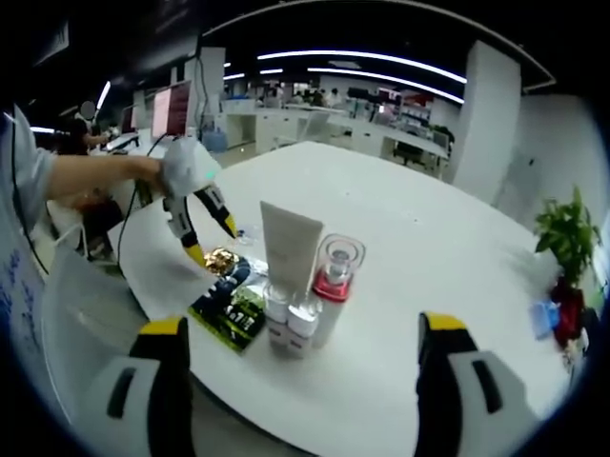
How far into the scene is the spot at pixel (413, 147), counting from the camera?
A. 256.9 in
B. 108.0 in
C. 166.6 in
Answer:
B.
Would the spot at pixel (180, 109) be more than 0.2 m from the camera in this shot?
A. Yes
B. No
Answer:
A.
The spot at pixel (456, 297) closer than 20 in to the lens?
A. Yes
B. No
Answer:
A.
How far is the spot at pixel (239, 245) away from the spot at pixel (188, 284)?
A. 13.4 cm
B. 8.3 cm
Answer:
A.
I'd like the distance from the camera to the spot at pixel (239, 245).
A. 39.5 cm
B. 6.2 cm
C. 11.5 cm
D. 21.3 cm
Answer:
A.
